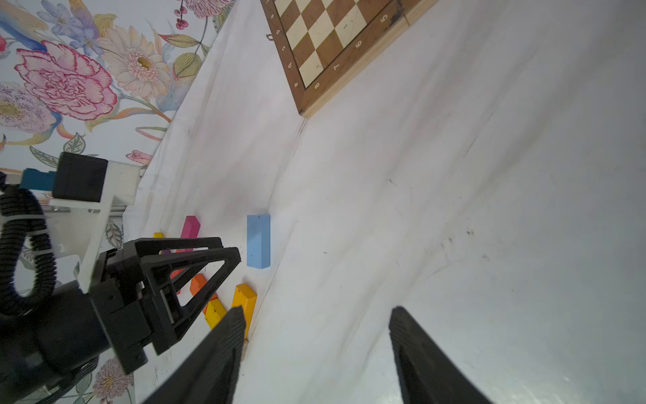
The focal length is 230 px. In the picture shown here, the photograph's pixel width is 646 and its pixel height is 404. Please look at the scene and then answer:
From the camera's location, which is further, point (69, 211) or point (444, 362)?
point (69, 211)

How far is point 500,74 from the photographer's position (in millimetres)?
151

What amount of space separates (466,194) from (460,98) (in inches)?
2.57

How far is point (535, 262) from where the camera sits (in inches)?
5.35

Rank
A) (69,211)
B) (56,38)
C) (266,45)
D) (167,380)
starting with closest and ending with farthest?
(167,380), (69,211), (266,45), (56,38)

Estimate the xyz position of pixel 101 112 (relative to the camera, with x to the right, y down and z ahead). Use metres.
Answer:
(-0.463, -0.163, 0.488)

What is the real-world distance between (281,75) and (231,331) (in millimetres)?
276

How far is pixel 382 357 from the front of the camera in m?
0.190

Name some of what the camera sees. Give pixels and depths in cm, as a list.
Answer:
- magenta block (190,228): 38.7 cm

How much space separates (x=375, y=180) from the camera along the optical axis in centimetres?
20.2

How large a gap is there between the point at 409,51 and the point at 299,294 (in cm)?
24.3

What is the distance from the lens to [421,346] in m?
0.072

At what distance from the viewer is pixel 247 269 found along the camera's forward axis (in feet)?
1.013

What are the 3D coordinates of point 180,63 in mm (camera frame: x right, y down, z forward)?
(-275, -249, 461)

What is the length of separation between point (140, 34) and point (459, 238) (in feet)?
1.846

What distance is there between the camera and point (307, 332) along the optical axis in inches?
9.46

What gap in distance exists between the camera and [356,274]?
0.683ft
